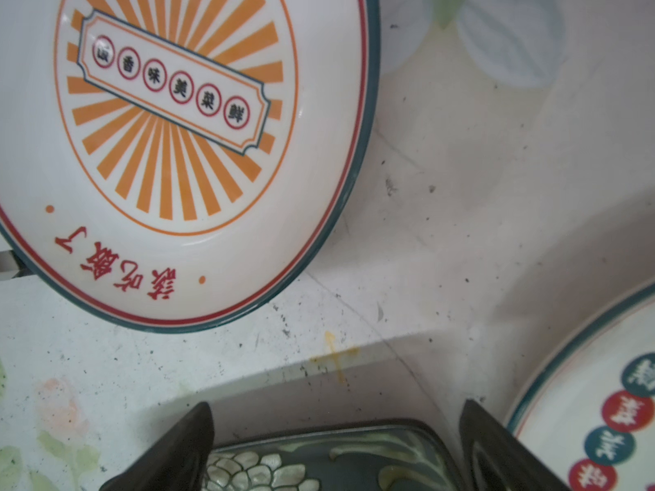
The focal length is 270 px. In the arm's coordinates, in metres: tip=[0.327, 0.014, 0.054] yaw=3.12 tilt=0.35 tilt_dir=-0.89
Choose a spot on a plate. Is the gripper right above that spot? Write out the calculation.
Plate: pixel (161, 130)
Going straight down, the gripper lands at: (352, 350)
Gap right in the picture ~ -0.091 m
Gap up in the picture ~ 0.098 m
Picture right, in the arm's axes = (cos(yaw), sin(yaw)) = (cos(3.12), sin(3.12)) = (-1.000, 0.022)
Picture up, in the arm's axes = (-sin(yaw), cos(yaw)) = (-0.022, -1.000)
Move = gap right * picture right + gap up * picture up = -0.091 * (-1.000, 0.022) + 0.098 * (-0.022, -1.000) = (0.089, -0.100) m
Goal = tip + move = (0.327, 0.014) + (0.089, -0.100) = (0.416, -0.086) m
Length of the move = sqrt(0.089**2 + (-0.100)**2) = 0.134 m
Lined up (within 0.02 m)? 0.134 >= 0.02, so no
